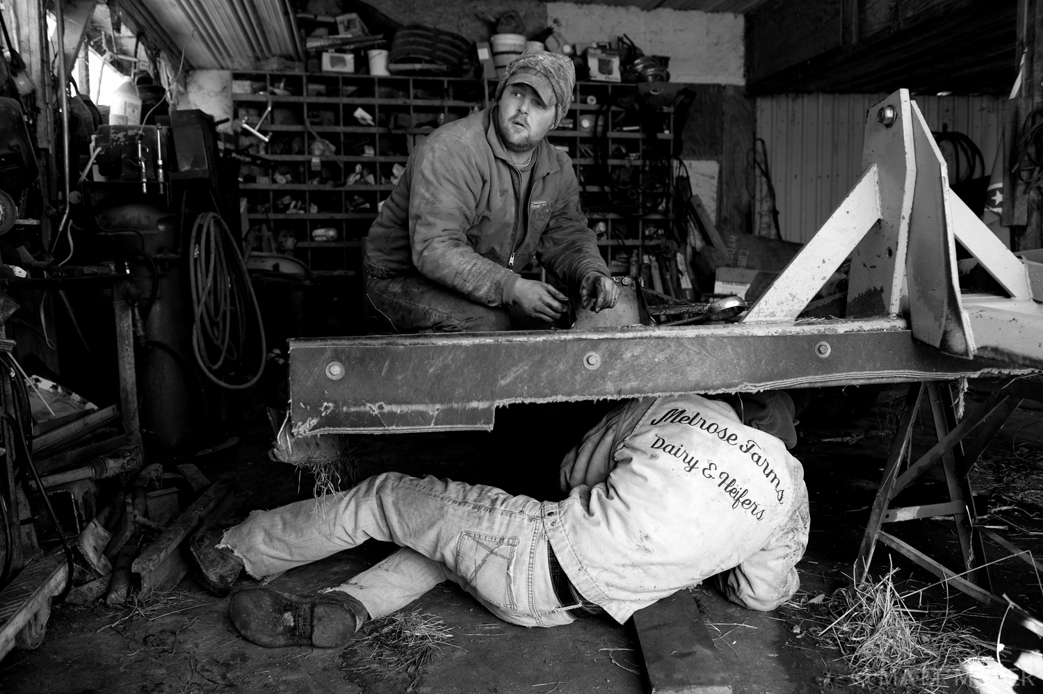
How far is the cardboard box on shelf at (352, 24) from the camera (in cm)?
705.5
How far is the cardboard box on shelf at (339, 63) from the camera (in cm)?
700.0
